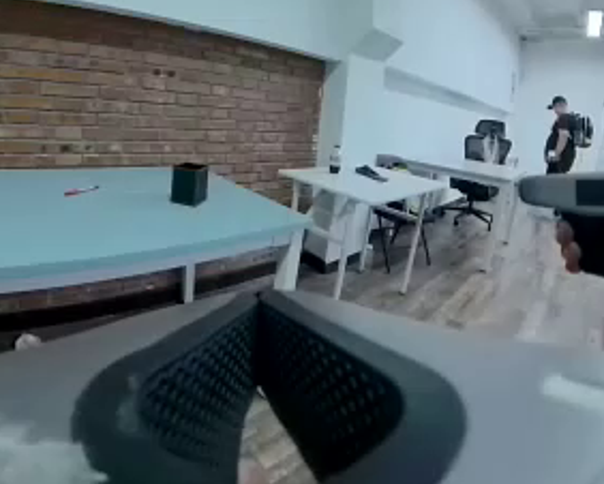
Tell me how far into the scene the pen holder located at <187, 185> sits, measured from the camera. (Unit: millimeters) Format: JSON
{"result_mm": 881}
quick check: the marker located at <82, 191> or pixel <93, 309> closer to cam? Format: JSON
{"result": "marker located at <82, 191>"}
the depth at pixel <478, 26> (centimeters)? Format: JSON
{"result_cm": 302.7}
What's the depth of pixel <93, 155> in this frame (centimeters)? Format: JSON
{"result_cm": 109.0}
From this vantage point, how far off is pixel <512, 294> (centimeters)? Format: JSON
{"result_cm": 214.9}
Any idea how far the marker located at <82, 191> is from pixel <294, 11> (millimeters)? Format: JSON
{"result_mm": 1296}
